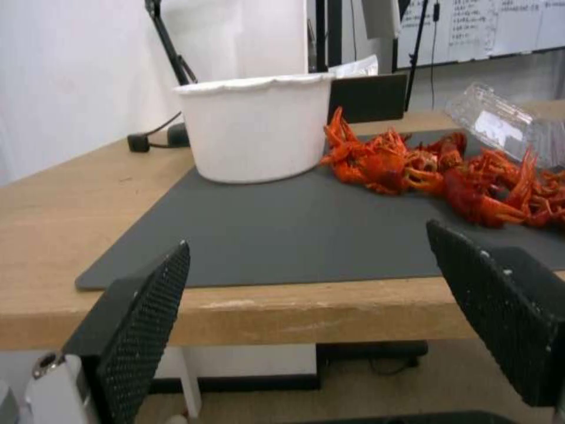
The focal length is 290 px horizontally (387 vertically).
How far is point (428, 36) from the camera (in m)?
2.291
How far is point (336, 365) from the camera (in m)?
1.156
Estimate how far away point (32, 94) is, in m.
0.796
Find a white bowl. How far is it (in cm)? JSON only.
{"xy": [256, 131], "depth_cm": 32.5}
